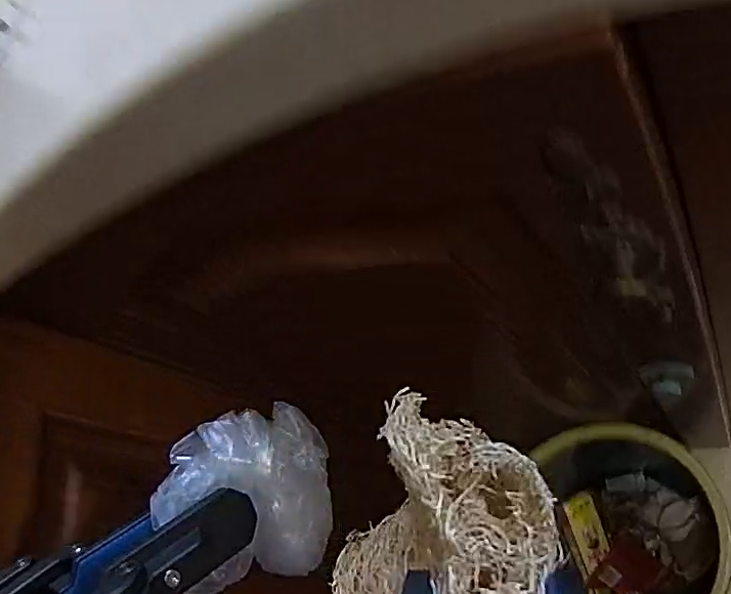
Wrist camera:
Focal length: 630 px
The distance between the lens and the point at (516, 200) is 22cm.
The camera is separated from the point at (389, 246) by 27cm.
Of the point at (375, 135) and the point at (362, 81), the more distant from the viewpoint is the point at (375, 135).
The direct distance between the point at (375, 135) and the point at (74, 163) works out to 10cm.
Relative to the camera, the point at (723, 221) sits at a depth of 23cm.
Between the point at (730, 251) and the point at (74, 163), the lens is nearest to the point at (74, 163).
